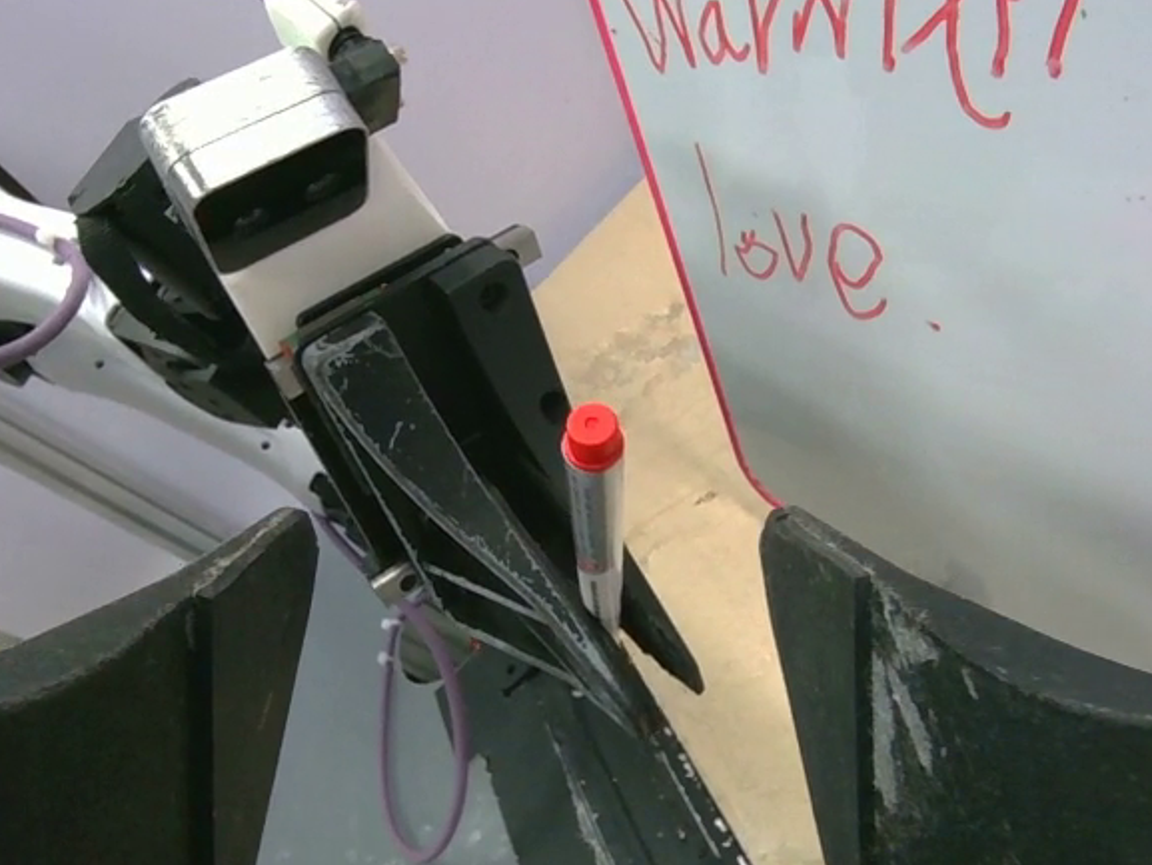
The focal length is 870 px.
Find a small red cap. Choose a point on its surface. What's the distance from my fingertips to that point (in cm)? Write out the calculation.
Where the fingertips would meet: pixel (538, 588), depth ≈ 14.8 cm
Small red cap: pixel (593, 442), depth ≈ 14.5 cm
Forward = object depth - fingertip depth = 14.5 - 14.8 = -0.3 cm
Right of the fingertips ≈ 0.9 cm
Down from the fingertips ≈ -2.5 cm
Total distance = sqrt(forward^2 + right^2 + down^2) = sqrt((-0.3)^2 + 0.9^2 + (-2.5)^2) = 2.7 cm
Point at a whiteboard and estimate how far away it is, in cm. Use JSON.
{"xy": [1011, 186], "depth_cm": 23.1}
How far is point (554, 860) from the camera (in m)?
0.45
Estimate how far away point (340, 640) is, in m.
0.68
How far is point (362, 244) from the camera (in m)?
0.22
